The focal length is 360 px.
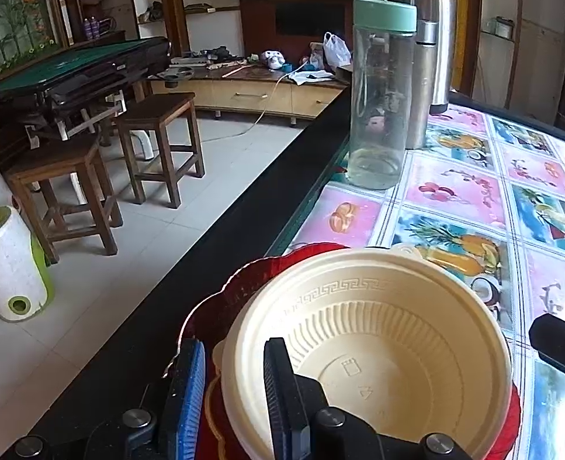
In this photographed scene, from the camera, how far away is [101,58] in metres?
1.362

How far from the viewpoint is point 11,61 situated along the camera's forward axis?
204.9 centimetres

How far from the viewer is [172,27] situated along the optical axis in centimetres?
254.4

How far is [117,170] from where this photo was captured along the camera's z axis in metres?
1.949

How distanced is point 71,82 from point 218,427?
1.531 m

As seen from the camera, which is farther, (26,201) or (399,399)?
(26,201)

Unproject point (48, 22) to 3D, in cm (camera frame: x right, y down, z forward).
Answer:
(-192.7, -186.5, 225.1)

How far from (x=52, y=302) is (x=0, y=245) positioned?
32.1 cm

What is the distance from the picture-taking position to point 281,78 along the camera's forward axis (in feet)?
7.309

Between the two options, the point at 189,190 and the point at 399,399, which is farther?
the point at 189,190

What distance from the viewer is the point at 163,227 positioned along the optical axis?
4.980 ft

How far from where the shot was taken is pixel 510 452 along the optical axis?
16.4 centimetres

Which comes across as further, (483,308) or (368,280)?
(368,280)

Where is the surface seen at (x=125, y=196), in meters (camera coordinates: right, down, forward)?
(-0.797, -0.178, 1.718)

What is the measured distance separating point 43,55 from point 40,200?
1853mm

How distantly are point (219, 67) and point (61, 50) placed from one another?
1487 mm

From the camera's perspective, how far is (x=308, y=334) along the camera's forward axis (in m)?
0.189
